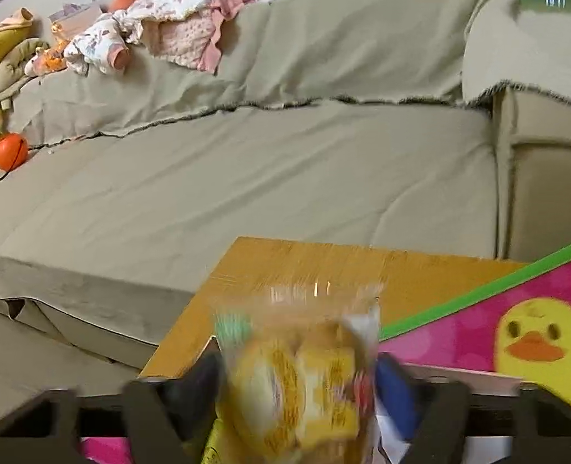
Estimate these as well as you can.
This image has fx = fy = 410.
Straight-line distance, pixel (x=123, y=63) to the mat at (x=566, y=332)?
(A) 48.7 inches
(B) 24.1 inches
-> (A) 48.7 inches
Quick sanity check: the mat at (x=566, y=332) more than 20 inches out from the camera?
(A) Yes
(B) No
-> (B) No
Pick the farther one: pixel (x=397, y=284) or pixel (x=562, y=310).
(A) pixel (x=562, y=310)
(B) pixel (x=397, y=284)
-> (B) pixel (x=397, y=284)
How far back from the lens is pixel (x=120, y=143)?
(A) 42.8 inches
(B) 21.7 inches
-> (A) 42.8 inches
Estimate, in the real 3D scene, the distance from pixel (x=98, y=36) to pixel (x=212, y=5).
(A) 25.6 inches
(B) 15.7 inches
-> (B) 15.7 inches
